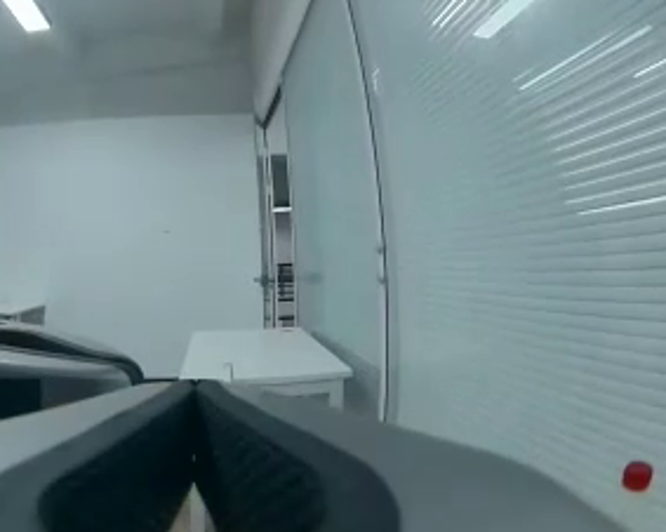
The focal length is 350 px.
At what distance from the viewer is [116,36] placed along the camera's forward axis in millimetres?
2518

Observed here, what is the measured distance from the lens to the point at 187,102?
2.872 m

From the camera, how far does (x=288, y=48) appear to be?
6.290 feet

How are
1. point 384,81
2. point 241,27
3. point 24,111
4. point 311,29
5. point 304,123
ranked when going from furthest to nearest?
point 241,27 → point 24,111 → point 304,123 → point 311,29 → point 384,81

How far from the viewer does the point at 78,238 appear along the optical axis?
2.547 meters

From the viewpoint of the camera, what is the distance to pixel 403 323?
3.737 feet

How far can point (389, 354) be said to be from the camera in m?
1.197

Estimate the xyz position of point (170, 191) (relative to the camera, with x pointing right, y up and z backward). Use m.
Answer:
(-1.399, 0.642, -2.835)

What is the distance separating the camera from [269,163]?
307.3cm

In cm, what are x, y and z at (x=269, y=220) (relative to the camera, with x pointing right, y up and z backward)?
(-54.0, 39.7, -307.7)

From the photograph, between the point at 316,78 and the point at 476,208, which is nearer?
the point at 476,208

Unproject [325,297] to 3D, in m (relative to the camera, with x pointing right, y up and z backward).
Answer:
(-0.031, -0.151, -1.752)

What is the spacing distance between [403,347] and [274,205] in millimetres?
2212

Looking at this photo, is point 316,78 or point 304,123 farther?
point 304,123

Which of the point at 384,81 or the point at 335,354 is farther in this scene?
the point at 335,354

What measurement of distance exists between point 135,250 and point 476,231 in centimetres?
277.0

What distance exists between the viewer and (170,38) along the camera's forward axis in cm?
279.9

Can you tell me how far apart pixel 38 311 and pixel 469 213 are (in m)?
3.310

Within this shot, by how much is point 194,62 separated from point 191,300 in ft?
7.576

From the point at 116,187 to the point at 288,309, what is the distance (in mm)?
1894

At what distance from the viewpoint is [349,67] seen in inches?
50.46

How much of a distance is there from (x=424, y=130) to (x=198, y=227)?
243.7 centimetres

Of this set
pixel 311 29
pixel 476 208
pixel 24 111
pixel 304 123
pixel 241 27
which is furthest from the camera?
pixel 241 27
